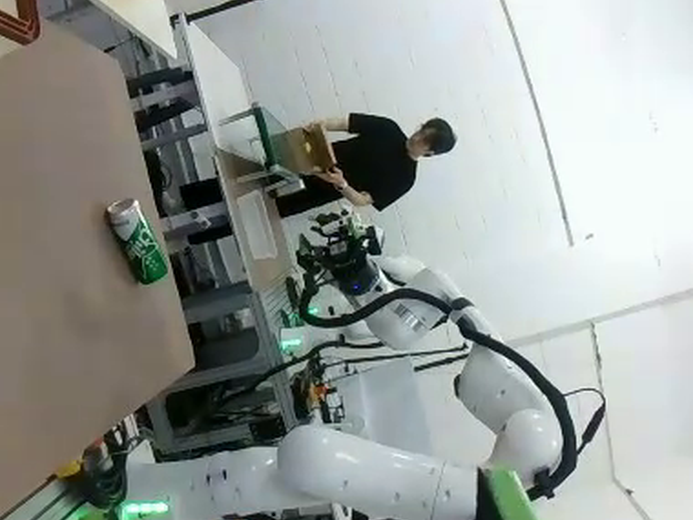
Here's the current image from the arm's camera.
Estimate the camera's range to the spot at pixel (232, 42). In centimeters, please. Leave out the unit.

347.1

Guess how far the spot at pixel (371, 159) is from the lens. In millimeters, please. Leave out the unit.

3163

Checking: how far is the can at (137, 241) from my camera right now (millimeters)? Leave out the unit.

986

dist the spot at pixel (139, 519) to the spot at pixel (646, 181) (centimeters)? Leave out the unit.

322.3

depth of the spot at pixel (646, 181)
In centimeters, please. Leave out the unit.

336.6

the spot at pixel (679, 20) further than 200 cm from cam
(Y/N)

Y

